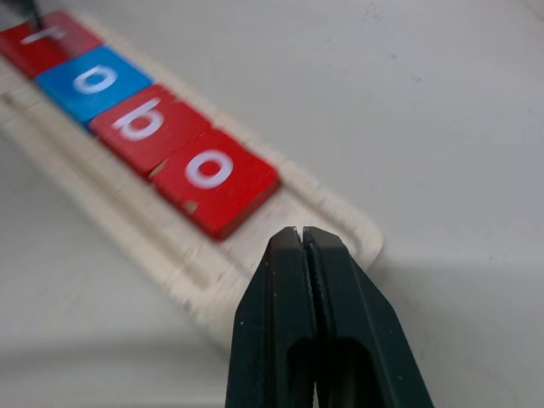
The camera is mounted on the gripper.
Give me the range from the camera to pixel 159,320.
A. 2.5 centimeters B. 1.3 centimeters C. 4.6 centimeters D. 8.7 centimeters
D
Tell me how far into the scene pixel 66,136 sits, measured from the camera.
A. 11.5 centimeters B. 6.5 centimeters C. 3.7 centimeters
A
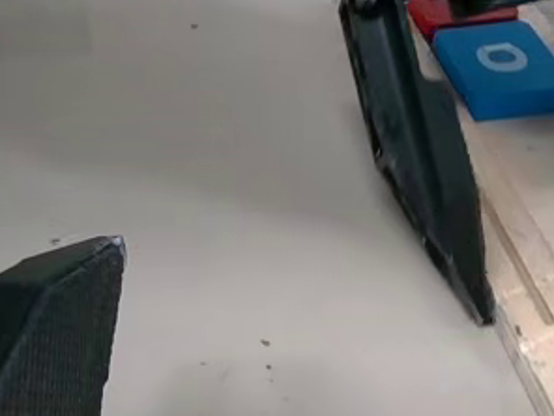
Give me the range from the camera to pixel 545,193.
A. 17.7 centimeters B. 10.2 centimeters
A
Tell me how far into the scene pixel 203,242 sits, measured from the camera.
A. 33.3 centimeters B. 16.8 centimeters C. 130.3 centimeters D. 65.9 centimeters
B
